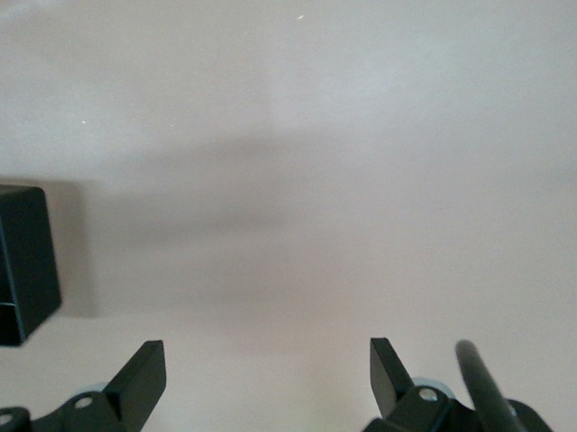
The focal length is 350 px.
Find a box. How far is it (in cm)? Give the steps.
Location: (22, 261)
Edges: (31, 186), (31, 334)
Size in the image = 334 - 186 = 148 px
Physical size ≈ 23.2 cm
Distance = focal length · physical size / size in the image = 350 · 23.2 / 148 = 54.9 cm
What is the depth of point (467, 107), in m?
0.50
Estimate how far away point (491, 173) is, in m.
0.52
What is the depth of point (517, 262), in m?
0.56
